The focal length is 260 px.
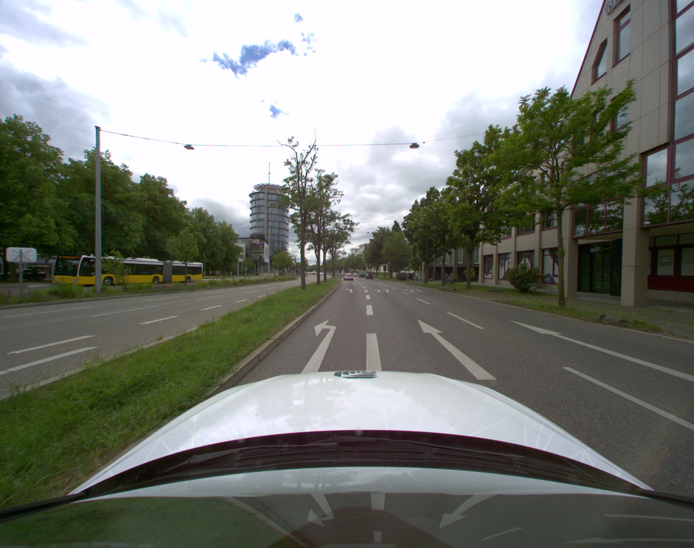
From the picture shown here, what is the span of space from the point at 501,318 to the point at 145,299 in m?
19.1

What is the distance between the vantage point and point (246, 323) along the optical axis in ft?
21.6

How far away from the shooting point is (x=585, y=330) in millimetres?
6696

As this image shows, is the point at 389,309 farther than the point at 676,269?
No

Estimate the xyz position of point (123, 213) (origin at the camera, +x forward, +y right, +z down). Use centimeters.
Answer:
(3171, -2786, -717)

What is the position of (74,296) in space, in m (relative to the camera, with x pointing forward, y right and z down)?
(14.80, -15.80, 1.38)

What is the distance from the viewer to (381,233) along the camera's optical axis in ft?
188

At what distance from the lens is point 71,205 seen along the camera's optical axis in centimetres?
2668

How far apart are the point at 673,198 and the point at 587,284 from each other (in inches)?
395

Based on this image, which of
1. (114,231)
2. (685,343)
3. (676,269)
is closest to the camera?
(685,343)

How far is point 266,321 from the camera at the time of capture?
6.58 meters

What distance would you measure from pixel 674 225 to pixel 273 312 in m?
17.0

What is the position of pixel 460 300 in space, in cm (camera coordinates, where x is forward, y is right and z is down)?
(1449, 604, 154)

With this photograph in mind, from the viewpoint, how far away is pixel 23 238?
22.4m

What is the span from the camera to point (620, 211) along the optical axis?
1252 centimetres

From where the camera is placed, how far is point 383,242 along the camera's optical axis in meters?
55.9

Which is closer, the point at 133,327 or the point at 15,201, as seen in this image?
the point at 133,327

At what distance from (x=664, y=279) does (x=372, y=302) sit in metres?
15.4

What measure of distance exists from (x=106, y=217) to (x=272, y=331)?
3819 centimetres

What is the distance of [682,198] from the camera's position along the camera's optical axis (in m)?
10.0

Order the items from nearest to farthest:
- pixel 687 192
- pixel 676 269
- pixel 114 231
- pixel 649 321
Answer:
pixel 649 321 < pixel 687 192 < pixel 676 269 < pixel 114 231

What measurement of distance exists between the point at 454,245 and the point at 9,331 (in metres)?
28.0

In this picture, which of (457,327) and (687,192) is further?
(687,192)
